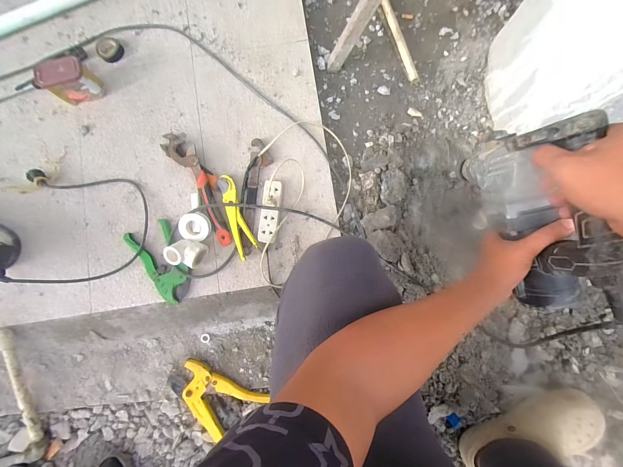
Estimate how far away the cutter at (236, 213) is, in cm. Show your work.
Opposite edges: (217, 181), (245, 260)
Actual span across the view ≈ 19.5 cm
Span in pixels = sqrt((245 - 217)^2 + (260 - 181)^2) = 84 px
Focal length ≈ 270 px
Depth = focal length * actual span / span in pixels = 270 * 19.5 / 84 = 62.7 cm
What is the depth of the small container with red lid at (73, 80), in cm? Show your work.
Opposite edges: (38, 64), (104, 96)
Actual span across the view ≈ 17.0 cm
Span in pixels = sqrt((104 - 38)^2 + (96 - 64)^2) = 73 px
Depth = focal length * actual span / span in pixels = 270 * 17.0 / 73 = 62.9 cm
